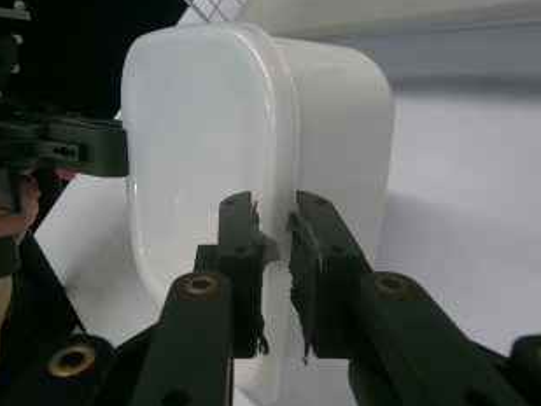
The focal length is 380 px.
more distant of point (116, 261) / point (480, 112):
point (116, 261)
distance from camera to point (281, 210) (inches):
4.4
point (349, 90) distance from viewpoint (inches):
5.4
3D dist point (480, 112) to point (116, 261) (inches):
11.5
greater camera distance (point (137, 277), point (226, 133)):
point (137, 277)
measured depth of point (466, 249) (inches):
6.7
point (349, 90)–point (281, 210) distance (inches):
2.2
